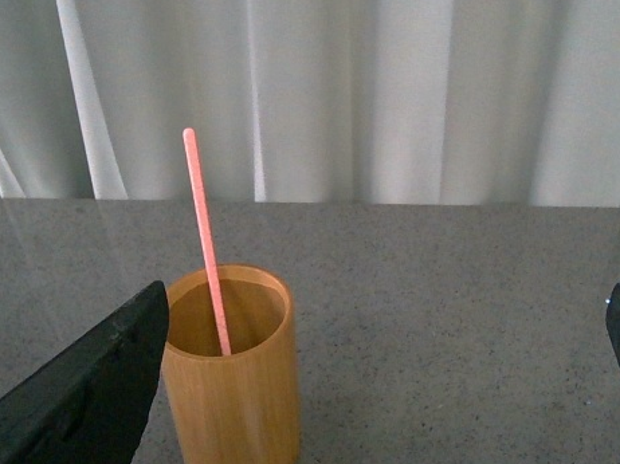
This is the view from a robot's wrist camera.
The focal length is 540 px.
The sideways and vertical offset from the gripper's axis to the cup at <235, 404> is 6.2 centimeters left and 18.5 centimeters down.
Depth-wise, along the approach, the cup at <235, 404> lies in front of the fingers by 11.4 centimeters.
